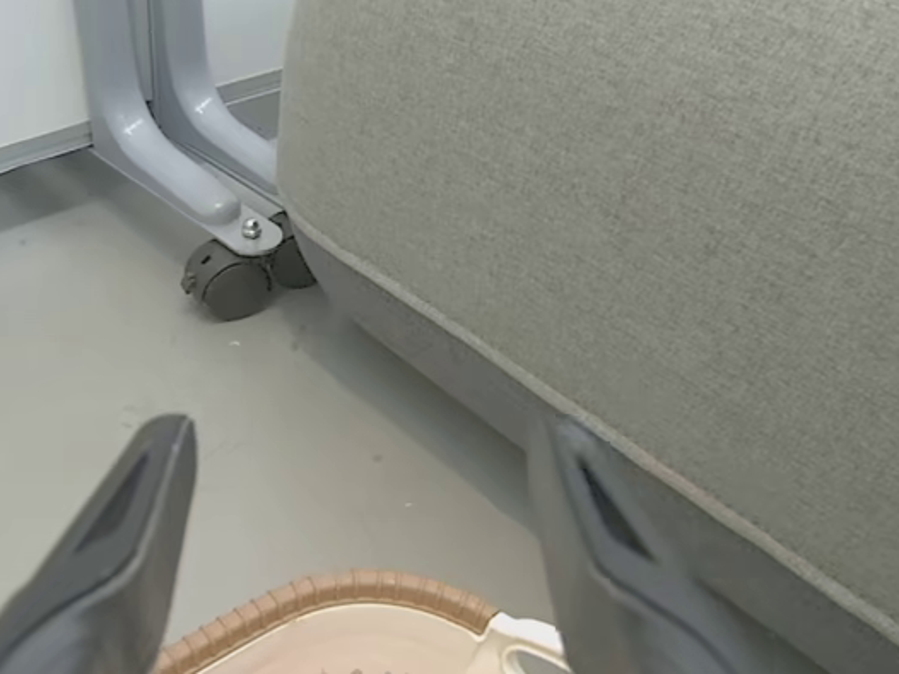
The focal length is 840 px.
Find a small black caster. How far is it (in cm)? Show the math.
Location: (226, 279)
Endpoints: (186, 267), (269, 301)
Size in the image = √((269 − 186)² + (301 − 267)²) = 90 px
Real size ≈ 6.6 cm
Depth = focal length × real size ÷ size in the image = 840 × 6.6 ÷ 90 = 61.6 cm
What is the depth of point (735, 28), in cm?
30.7
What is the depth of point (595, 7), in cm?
33.8
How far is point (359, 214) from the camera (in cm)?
47.6
